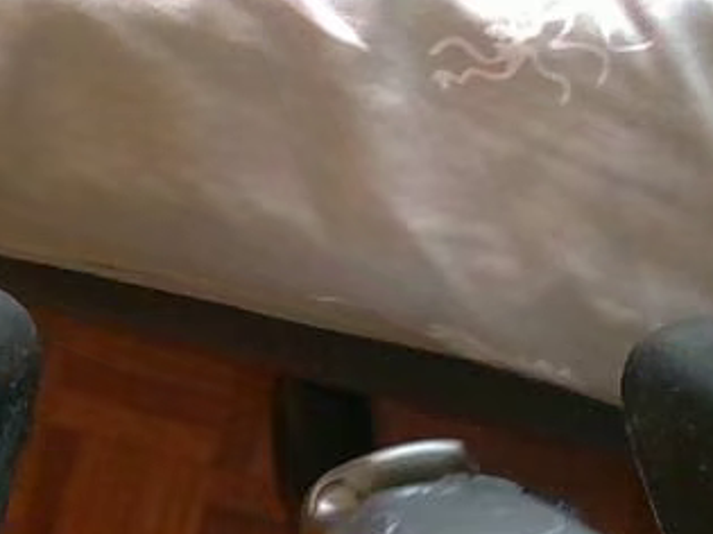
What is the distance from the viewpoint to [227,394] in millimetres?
655

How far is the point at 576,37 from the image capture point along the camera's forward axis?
0.225 metres

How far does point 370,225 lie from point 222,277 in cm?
5.3

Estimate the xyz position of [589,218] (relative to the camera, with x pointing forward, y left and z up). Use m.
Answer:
(0.246, -0.060, 0.013)

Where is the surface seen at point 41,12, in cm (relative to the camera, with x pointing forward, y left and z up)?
(21.7, 7.8, 6.3)

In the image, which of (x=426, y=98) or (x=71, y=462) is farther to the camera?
(x=71, y=462)

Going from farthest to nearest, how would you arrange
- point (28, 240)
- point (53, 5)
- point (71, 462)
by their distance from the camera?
1. point (71, 462)
2. point (28, 240)
3. point (53, 5)

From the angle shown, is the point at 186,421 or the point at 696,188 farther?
the point at 186,421

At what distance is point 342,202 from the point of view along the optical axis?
0.244m

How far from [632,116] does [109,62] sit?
13.0cm

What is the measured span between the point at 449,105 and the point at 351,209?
1.50 inches

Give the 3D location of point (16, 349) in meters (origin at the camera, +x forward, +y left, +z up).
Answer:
(0.092, 0.036, -0.009)

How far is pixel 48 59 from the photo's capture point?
8.71 inches

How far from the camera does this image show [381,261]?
0.256m

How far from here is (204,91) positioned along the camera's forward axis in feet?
0.743

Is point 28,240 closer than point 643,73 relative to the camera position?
No

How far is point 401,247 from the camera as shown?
0.253 m

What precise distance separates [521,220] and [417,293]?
0.037 metres

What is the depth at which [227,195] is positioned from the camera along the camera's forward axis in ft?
0.801

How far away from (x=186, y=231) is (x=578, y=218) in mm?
107

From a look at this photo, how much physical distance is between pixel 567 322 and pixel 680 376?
0.570 feet

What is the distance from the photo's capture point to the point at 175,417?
2.141 feet

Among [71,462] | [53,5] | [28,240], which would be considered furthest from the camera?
[71,462]
